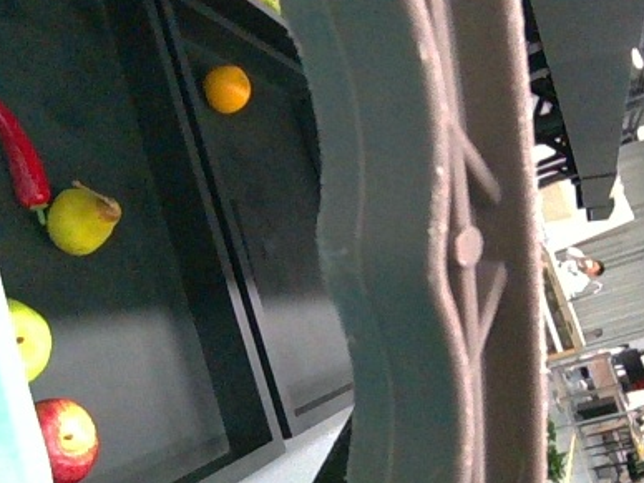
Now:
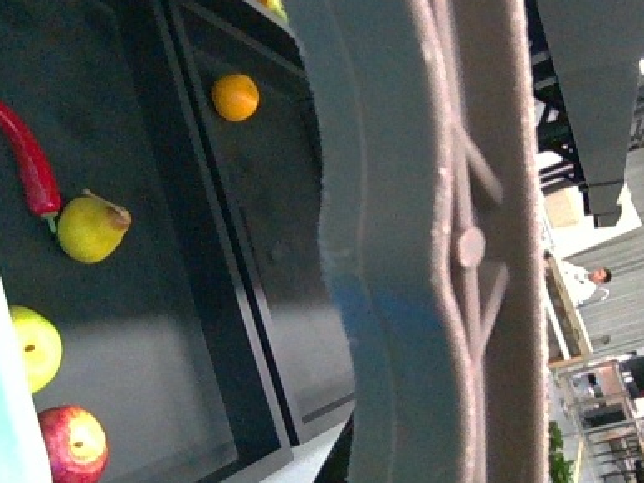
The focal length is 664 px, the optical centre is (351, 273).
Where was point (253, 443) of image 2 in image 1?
[244, 436]
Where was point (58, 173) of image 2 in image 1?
[48, 165]
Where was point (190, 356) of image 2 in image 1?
[181, 348]
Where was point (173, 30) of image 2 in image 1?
[164, 21]
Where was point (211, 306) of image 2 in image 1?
[203, 298]
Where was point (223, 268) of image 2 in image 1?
[214, 260]
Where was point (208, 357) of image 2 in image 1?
[199, 350]
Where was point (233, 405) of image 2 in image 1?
[225, 398]
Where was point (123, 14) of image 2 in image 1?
[113, 4]
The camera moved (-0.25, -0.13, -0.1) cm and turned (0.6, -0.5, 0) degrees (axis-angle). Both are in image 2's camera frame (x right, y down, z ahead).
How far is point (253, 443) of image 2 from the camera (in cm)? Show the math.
Match in image 1: (244, 436)
Lens distortion: small
With the camera's turn undone = (244, 436) rotated by (-0.6, 0.5, 0) degrees = (250, 443)
Shift in x = 250 − 253 = -3 px, too small to triangulate
Depth by eye ≈ 89.2 cm
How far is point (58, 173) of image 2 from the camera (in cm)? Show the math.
Match in image 1: (48, 165)
Lens distortion: small
With the camera's turn undone = (48, 165) rotated by (-0.6, 0.5, 0) degrees = (55, 173)
Shift in x = 55 − 58 = -3 px, too small to triangulate
Depth by eye ≈ 74.7 cm
